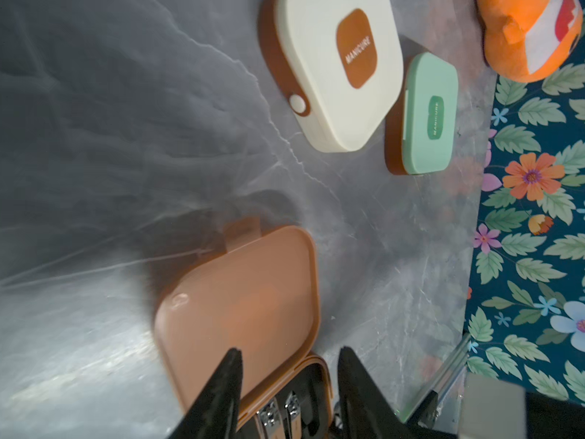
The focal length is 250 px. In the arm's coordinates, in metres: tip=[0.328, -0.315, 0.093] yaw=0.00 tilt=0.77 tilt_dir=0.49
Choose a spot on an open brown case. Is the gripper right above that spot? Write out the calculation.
Open brown case: pixel (244, 289)
Going straight down, the gripper lands at: (218, 297)
Gap right in the picture ≈ 0.018 m
Gap up in the picture ≈ -0.001 m
Picture right, in the arm's axes = (cos(yaw), sin(yaw)) = (cos(0.00), sin(0.00)) = (1.000, 0.000)
Picture up, in the arm's axes = (-sin(yaw), cos(yaw)) = (0.000, 1.000)
Move = gap right · picture right + gap up · picture up = 0.018 · (1.000, 0.000) + (-0.001) · (0.000, 1.000) = (0.018, -0.001) m
New position = tip + move = (0.328, -0.315) + (0.018, -0.001) = (0.346, -0.316) m
Length of the move = √(0.018² + (-0.001)²) = 0.018 m
Lined up (within 0.02 m)? 0.018 < 0.02, so yes
